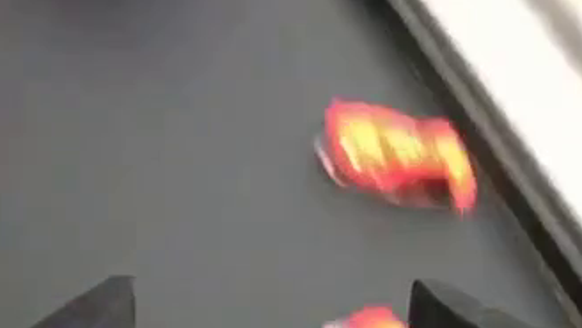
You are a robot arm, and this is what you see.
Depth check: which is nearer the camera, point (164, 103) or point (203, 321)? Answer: Point (203, 321)
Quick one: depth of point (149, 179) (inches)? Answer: 10.8 inches
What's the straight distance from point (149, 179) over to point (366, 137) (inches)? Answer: 4.3 inches
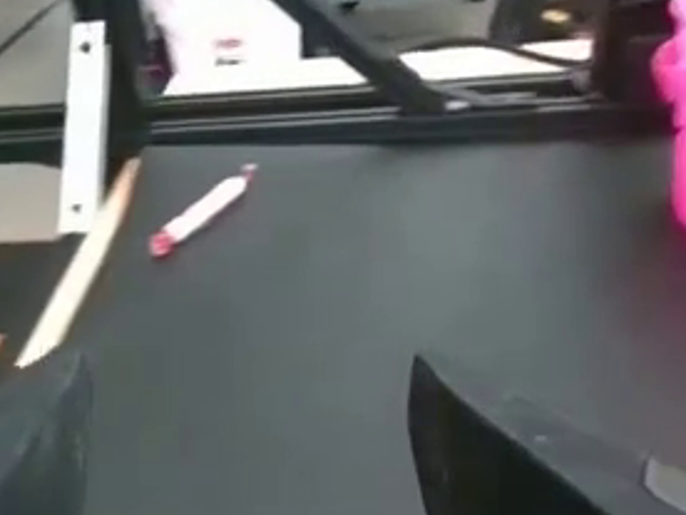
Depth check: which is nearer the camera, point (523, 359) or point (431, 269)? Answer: Point (523, 359)
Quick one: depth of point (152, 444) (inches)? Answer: 13.8 inches
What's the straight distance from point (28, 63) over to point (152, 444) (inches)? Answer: 128.1 inches
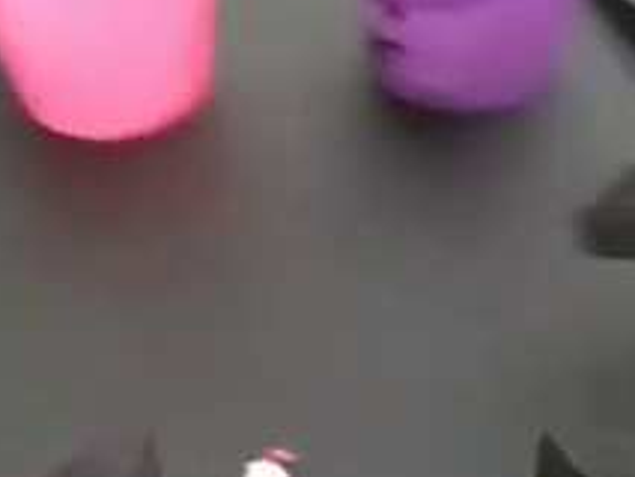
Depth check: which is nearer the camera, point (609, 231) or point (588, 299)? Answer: Point (609, 231)
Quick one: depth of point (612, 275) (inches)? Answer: 18.5 inches
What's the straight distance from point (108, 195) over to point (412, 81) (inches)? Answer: 7.2 inches
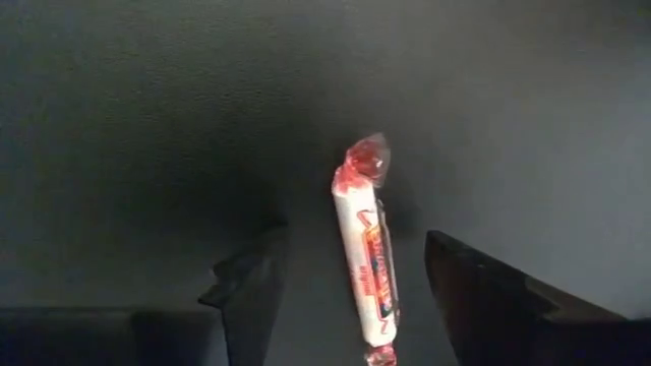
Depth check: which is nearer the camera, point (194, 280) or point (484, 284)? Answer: Point (484, 284)
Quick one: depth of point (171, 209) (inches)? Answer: 3.7 inches
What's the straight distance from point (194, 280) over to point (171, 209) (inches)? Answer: 1.0 inches
